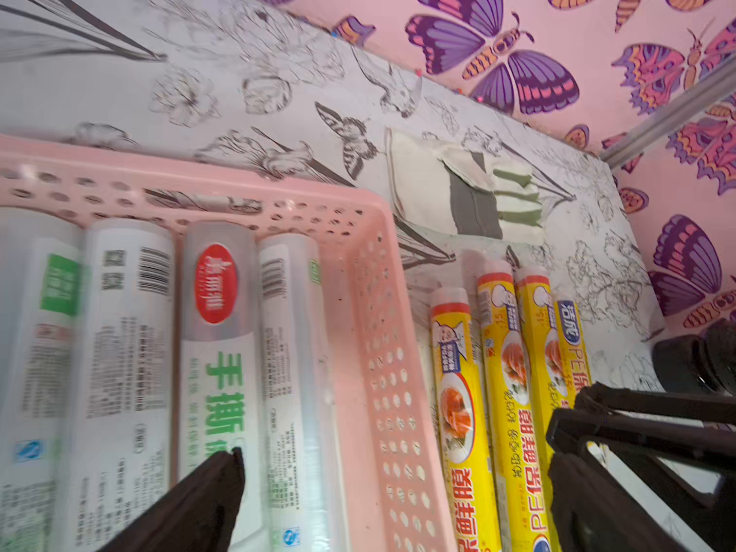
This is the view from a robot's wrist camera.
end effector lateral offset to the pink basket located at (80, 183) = left by 174 mm
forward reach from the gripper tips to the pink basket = 121 mm
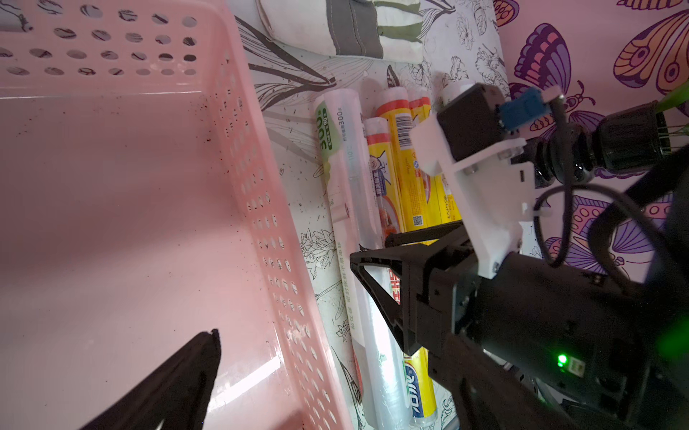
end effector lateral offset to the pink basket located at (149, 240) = left by 133 mm
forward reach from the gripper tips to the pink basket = 85 mm
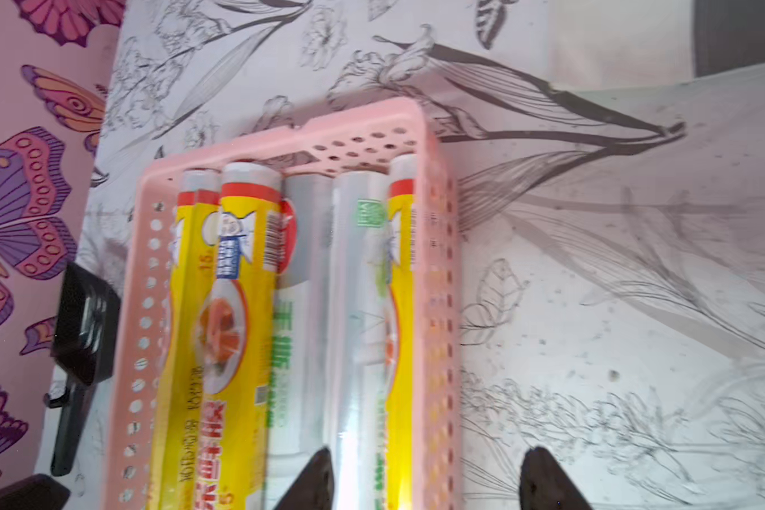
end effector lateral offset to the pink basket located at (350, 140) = left by 52 mm
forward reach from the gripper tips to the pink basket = 181 mm
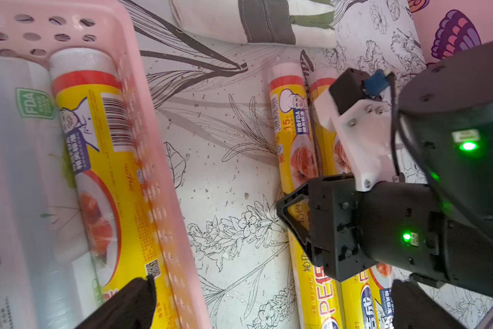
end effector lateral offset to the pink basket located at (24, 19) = left by 142 mm
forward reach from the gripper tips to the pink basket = 97 mm
